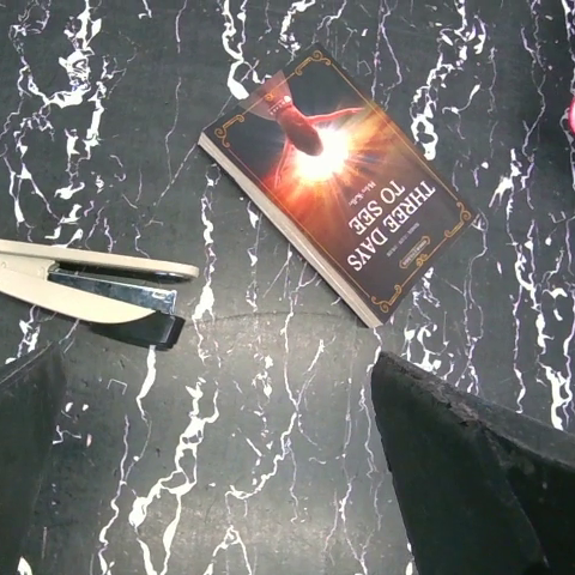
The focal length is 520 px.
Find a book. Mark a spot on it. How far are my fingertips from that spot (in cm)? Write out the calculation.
Where the fingertips would meet: at (214, 354), depth ≈ 14.9 cm
Book: at (336, 176), depth ≈ 43.0 cm
Forward = object depth − fingertip depth = 43.0 − 14.9 = 28.1 cm
Right of the fingertips ≈ 9.6 cm
Down from the fingertips ≈ -11.4 cm
Distance = √(forward² + right² + down²) = √(28.1² + 9.6² + (-11.4)²) = 31.8 cm
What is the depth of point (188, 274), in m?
0.378
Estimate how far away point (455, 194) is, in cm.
45.0
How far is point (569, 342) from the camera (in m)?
0.460
